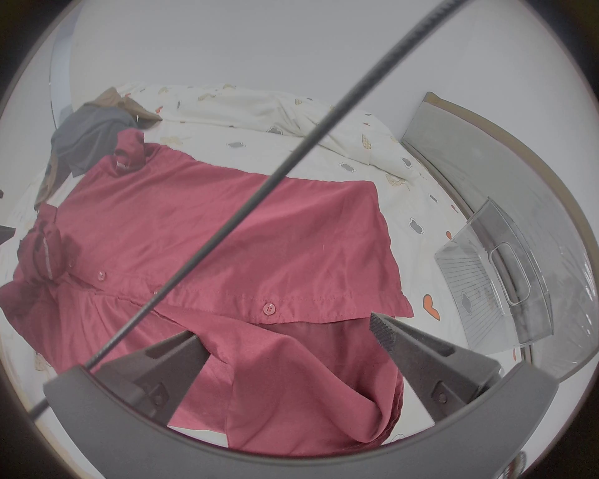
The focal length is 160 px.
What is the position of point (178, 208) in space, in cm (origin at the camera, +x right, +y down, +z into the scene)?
(-16.1, -4.2, 18.5)

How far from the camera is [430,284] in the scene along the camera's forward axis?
8.39 inches

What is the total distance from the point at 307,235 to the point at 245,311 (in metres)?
0.113

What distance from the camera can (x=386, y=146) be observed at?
16.76 inches

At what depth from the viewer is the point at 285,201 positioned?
23.6 cm

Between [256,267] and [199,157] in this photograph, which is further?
[199,157]

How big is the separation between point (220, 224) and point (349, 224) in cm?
17.5

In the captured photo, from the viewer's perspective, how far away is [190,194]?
8.02 inches

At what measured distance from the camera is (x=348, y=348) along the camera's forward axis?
132mm

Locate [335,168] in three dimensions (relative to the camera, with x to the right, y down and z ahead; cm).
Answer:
(8.8, -17.1, 36.3)

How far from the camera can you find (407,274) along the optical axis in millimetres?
213

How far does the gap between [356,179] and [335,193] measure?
0.470 feet

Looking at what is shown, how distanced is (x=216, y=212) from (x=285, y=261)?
0.371 ft

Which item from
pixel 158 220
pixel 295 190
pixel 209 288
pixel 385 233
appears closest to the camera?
pixel 209 288

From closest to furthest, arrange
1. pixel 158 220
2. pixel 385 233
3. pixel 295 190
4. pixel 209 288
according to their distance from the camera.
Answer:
pixel 209 288 < pixel 158 220 < pixel 385 233 < pixel 295 190

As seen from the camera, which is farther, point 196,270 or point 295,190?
point 295,190

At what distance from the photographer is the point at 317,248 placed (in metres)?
0.198

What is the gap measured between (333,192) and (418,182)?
44.2cm

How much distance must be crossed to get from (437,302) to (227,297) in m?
0.290

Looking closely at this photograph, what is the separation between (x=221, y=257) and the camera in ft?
0.518

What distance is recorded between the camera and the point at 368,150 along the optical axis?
39.2 cm

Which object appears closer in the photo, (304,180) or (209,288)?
(209,288)

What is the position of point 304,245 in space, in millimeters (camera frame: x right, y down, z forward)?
(6, 6, 196)
